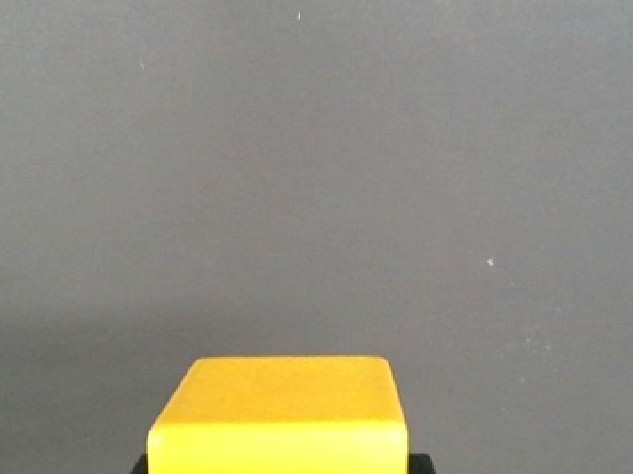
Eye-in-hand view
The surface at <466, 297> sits 54cm from the camera.
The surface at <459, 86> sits 51cm from the camera.
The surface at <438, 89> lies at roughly 51cm from the camera.
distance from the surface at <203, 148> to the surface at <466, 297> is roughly 23cm
